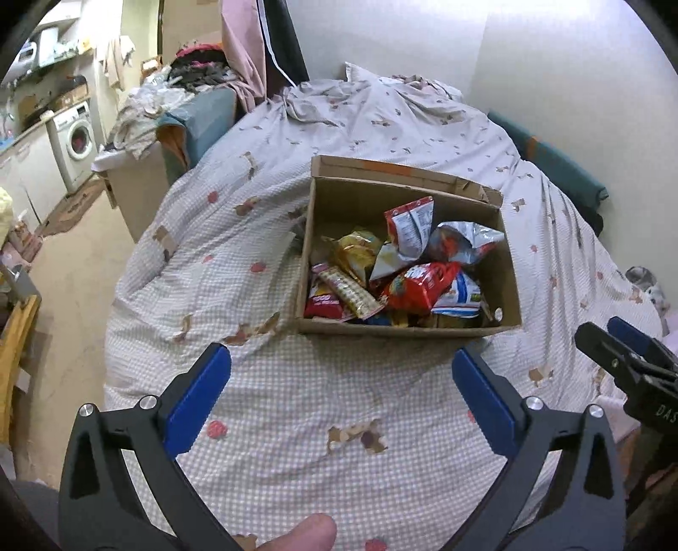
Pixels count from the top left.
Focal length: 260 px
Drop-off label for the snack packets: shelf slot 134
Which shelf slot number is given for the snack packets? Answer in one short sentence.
The snack packets go in shelf slot 134.

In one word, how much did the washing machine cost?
Unknown

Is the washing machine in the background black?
No, it's white.

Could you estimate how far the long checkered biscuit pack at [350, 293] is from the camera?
30.6 centimeters

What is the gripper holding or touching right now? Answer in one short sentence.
The gripper is not holding anything.

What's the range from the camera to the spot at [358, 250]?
33.1 centimeters

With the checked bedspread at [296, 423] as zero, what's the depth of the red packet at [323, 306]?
6.1 centimeters

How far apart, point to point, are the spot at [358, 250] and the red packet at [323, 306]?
8.5 centimeters

